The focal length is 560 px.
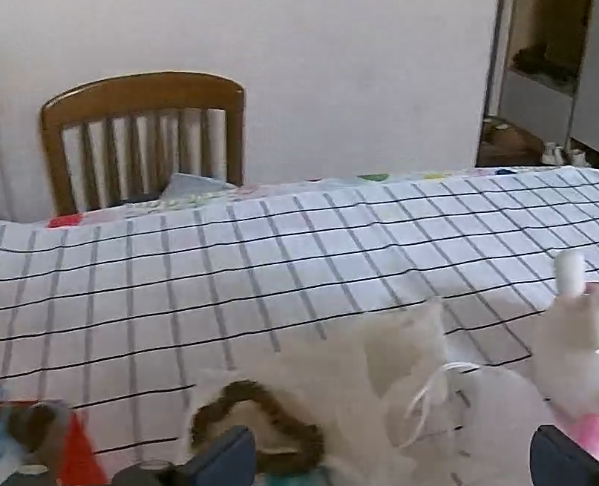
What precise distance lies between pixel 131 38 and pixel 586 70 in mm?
2314

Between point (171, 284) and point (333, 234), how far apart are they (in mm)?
182

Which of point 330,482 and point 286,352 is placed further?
point 286,352

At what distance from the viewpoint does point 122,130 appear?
123.9 cm

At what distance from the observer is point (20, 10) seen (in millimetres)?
1046

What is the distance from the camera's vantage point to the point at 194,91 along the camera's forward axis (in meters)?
1.14

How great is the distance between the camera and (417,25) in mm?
1360

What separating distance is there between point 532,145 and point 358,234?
2719 mm

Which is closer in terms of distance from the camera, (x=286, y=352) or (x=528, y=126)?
(x=286, y=352)

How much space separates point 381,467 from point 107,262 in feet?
1.21

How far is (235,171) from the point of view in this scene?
1.22 meters

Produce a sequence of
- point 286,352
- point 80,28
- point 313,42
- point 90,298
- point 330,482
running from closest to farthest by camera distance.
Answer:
point 330,482
point 286,352
point 90,298
point 80,28
point 313,42

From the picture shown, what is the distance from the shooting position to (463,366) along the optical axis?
0.41 metres

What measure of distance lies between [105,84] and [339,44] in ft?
1.88

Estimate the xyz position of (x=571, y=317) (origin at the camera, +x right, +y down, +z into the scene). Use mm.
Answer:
(185, 49, 345)

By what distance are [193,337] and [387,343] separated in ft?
0.53

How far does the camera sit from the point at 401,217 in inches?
24.72

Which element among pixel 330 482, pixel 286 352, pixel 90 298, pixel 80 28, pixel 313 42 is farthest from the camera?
pixel 313 42

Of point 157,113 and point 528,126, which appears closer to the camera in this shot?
point 157,113

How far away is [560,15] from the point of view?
2847 millimetres

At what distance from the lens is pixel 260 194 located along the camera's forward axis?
676 millimetres

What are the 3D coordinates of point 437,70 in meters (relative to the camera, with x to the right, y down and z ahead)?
(0.363, -0.479, 1.444)

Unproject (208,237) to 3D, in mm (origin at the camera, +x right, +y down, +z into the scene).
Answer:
(-97, -7, 592)
